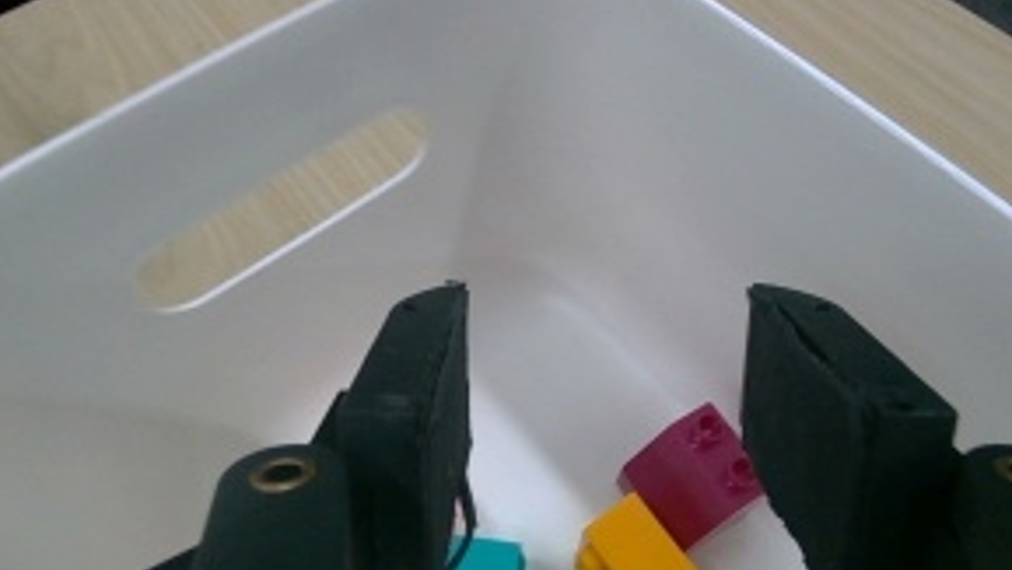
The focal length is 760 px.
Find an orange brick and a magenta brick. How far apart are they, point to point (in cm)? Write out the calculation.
Orange brick: pixel (642, 564), depth ≈ 20.7 cm
Magenta brick: pixel (695, 473), depth ≈ 22.3 cm
Offset across the image ≈ 2.7 cm
Depth offset = 22.3 - 20.7 = 1.6 cm
Distance = √(offset across the image² + depth offset²) = √(2.7² + 1.6²) = 3.1 cm
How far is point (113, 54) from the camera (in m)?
0.371
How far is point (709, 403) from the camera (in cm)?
23.4
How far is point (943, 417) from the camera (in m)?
0.069
